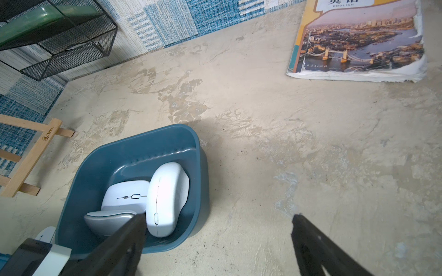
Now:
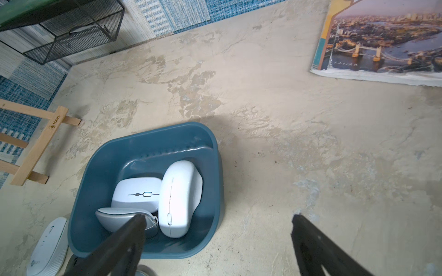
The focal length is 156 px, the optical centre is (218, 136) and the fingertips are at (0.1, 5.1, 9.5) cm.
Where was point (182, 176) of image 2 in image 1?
[169, 176]
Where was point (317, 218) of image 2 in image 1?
[296, 208]
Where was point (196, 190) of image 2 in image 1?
[183, 190]
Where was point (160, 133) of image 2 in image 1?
[147, 136]
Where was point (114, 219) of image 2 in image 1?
[103, 221]
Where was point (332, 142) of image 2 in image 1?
[308, 136]
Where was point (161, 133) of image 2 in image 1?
[149, 137]
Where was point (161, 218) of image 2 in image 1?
[148, 218]
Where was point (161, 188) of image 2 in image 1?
[148, 189]
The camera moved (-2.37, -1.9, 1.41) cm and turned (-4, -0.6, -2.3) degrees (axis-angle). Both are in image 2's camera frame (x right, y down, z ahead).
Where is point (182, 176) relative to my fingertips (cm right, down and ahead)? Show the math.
In image 1: (169, 176)
Lens distortion: small
Corrected for the turn = (169, 176) rotated by (4, 0.6, 2.3) degrees = (170, 163)
Parallax in y = 163 - 176 = -13 px
Pixels from centre = 163 - 136 = 27 px
Depth = (focal length · move down - pixels from centre · move ahead) / parallax = (156 · (-1.9) - 27 · 1.41) / (-13) = (-296.4 - 38.07) / (-13) = -334.47 / (-13) = 25.7 cm
Right of the camera ≈ -5.9 cm
Down from the camera ≈ 6.1 cm
Offset = (right, down, depth) - fingertips = (-5.9, 6.1, 25.7) - (0.1, 5.1, 9.5) = (-6.0, 1.0, 16.2) cm
Between the fingers? no
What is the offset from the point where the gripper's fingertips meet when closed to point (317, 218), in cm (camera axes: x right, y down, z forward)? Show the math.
In image 1: (296, 208)
Lens distortion: small
Corrected for the turn = (296, 208) rotated by (4, 0.6, 2.3) degrees = (293, 198)
Parallax in x = 293 - 317 = -24 px
Pixels from centre = 293 - 218 = 75 px
Depth = (focal length · move right - pixels from centre · move ahead) / parallax = (156 · (-2.37) - 75 · 1.41) / (-24) = (-369.72 - 105.75) / (-24) = -475.47 / (-24) = 19.8 cm
Right of the camera ≈ 12.7 cm
Down from the camera ≈ 9.8 cm
Offset = (right, down, depth) - fingertips = (12.7, 9.8, 19.8) - (0.1, 5.1, 9.5) = (12.6, 4.7, 10.3) cm
Between the fingers? no
